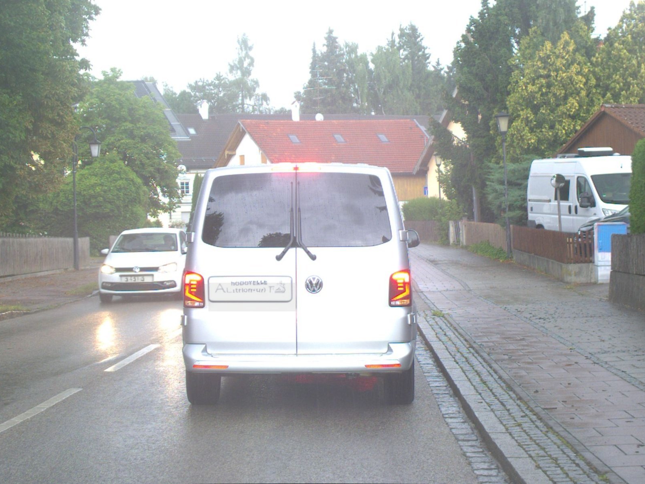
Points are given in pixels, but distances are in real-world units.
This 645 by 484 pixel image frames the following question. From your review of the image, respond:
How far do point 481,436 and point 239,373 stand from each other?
1868 mm

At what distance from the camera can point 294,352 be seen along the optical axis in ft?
34.2

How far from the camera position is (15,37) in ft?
98.7

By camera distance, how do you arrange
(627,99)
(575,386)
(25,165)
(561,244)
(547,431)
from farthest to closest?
(627,99)
(25,165)
(561,244)
(575,386)
(547,431)

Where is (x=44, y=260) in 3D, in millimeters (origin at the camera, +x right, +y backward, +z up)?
(-7834, -38820, -512)

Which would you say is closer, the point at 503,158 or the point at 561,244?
the point at 561,244

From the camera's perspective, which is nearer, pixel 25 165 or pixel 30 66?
pixel 30 66

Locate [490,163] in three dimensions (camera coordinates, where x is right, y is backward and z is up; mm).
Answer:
(5650, -46486, 2630)

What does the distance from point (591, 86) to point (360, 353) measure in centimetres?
3281

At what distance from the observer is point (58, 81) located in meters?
33.8

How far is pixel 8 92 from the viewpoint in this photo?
29916 mm

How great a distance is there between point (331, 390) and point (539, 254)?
2638 cm

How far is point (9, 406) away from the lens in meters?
11.0

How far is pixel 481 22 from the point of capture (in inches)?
1881

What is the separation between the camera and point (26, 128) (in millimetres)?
30117

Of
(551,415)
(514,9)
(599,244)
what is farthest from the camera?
(514,9)

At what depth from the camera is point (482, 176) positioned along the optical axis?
155 feet

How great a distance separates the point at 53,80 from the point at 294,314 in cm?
2370

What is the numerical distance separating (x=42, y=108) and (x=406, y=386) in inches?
1037

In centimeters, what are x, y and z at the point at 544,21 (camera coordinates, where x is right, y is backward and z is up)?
(732, -4569, 723)

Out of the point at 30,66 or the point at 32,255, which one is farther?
the point at 32,255

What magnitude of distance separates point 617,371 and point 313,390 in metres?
3.53

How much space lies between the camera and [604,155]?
1350 inches
